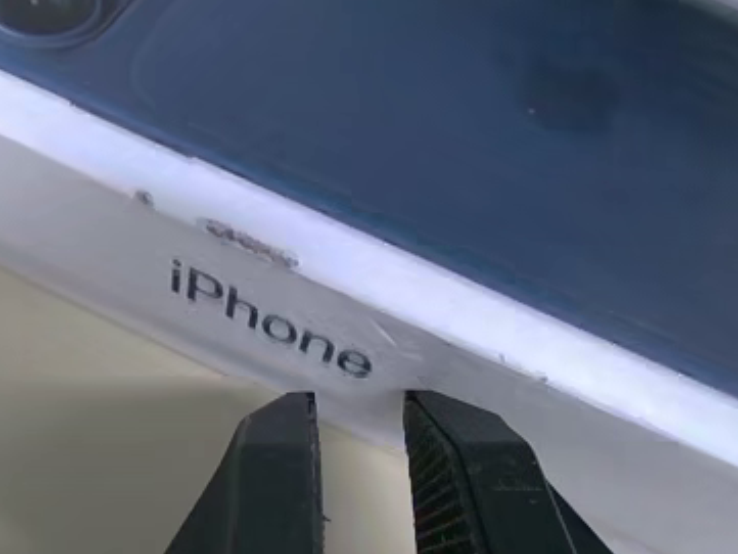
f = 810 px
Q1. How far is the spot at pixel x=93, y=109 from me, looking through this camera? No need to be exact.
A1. 10 cm

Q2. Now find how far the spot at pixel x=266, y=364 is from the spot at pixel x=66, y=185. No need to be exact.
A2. 4 cm

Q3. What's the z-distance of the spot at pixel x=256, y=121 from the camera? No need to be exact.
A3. 10 cm

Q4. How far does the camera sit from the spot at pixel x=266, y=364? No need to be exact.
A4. 12 cm

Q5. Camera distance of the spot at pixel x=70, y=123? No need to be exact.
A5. 10 cm

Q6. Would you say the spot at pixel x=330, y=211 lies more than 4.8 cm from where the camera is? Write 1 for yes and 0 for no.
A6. 1

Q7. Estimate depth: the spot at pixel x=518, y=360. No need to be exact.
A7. 9 cm

